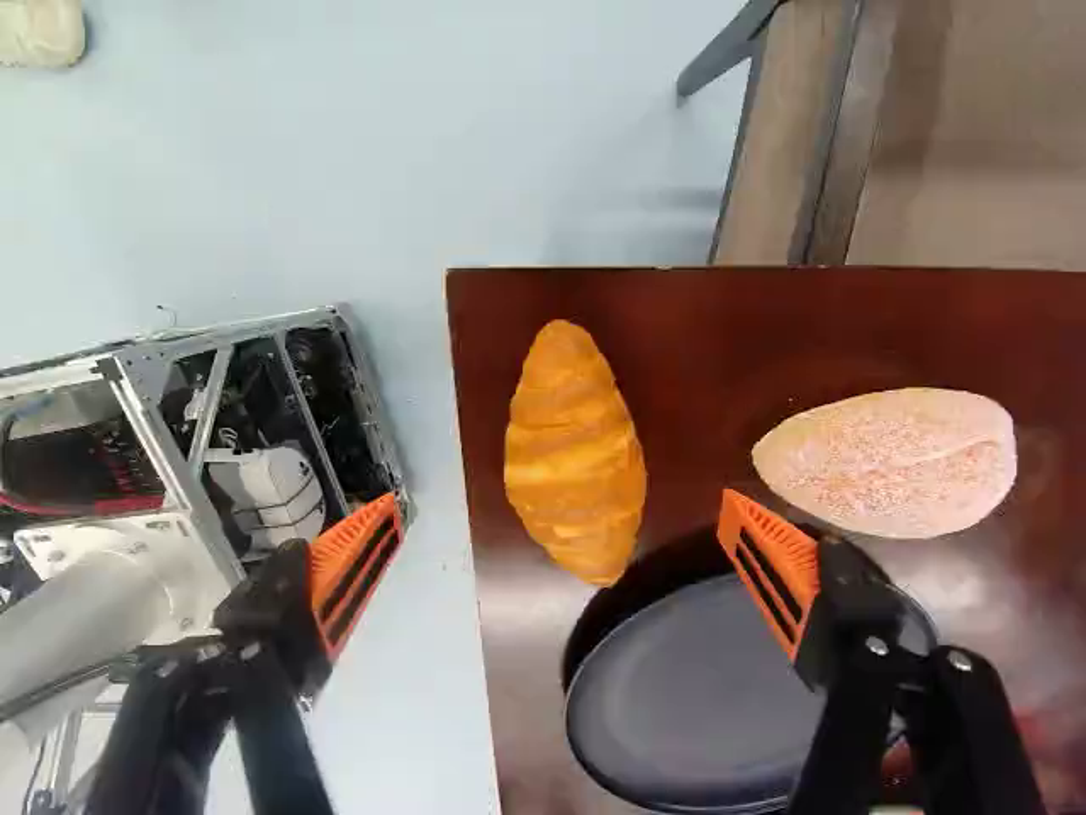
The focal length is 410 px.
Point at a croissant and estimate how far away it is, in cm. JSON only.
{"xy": [577, 449], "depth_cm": 17.2}
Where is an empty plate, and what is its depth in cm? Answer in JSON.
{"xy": [705, 696], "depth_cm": 28.5}
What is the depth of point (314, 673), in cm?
11.8
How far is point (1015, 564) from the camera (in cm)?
25.2
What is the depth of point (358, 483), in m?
0.96
